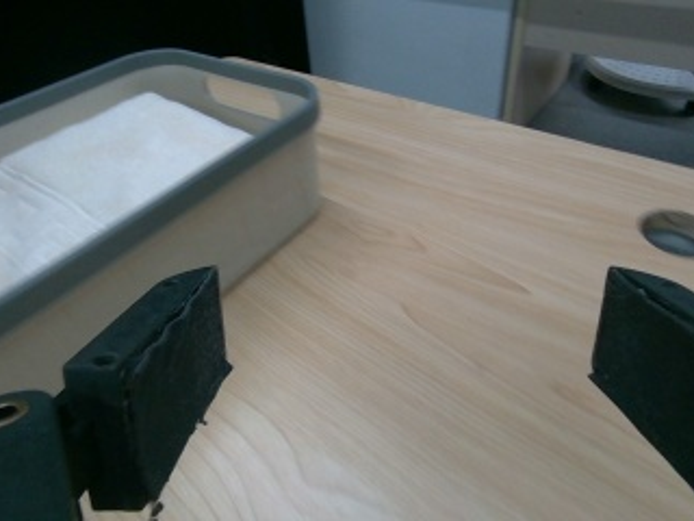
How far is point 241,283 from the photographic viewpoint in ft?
0.993

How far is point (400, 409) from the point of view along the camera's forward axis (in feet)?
0.748

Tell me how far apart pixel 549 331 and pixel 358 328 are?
0.105m

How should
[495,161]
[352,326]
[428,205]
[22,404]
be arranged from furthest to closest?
[495,161], [428,205], [352,326], [22,404]

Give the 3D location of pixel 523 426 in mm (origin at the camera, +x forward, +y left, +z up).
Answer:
(214, -82, -77)

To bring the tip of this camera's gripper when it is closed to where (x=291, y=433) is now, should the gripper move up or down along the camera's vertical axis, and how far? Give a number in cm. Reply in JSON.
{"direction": "down", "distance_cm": 7.5}

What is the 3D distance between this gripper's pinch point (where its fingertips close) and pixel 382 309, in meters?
0.166

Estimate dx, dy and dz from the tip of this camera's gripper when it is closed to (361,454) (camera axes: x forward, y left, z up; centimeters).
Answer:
(10.2, 0.7, -8.2)

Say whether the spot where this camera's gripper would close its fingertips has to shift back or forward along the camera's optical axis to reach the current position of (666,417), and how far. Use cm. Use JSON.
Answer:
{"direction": "back", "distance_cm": 3.7}

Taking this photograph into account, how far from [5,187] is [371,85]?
143.4 centimetres

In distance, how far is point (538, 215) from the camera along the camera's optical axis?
32.3cm

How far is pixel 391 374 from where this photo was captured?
243 millimetres

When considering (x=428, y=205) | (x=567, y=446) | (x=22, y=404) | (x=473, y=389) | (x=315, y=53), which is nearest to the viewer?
(x=22, y=404)

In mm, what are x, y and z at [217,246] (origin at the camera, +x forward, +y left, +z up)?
(269, 72, 8)

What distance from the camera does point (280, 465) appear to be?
0.701ft

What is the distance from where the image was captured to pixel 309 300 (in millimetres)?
287

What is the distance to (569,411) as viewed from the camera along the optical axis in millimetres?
217

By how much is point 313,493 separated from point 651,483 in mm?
143

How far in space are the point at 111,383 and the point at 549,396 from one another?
213 mm

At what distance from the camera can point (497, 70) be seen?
52.91 inches

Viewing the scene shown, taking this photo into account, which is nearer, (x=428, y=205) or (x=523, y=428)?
(x=523, y=428)

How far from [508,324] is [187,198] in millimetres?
182

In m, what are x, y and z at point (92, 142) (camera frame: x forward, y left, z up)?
(0.324, 0.172, 0.080)

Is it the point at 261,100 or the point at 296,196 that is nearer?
the point at 296,196

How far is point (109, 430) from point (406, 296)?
22.7 centimetres

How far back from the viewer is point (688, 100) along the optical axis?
148.7cm

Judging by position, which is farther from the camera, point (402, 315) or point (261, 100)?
point (261, 100)
